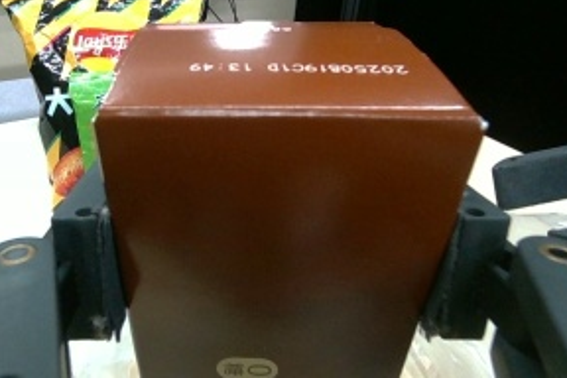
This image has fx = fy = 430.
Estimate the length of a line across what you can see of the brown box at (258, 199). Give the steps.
True span ≈ 5.0 cm
Endpoints: (109, 199), (459, 199)
Span in the image = 459 − 109 = 350 px
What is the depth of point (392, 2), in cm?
136.6
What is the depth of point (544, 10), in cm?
101.5
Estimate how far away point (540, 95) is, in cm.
107.4
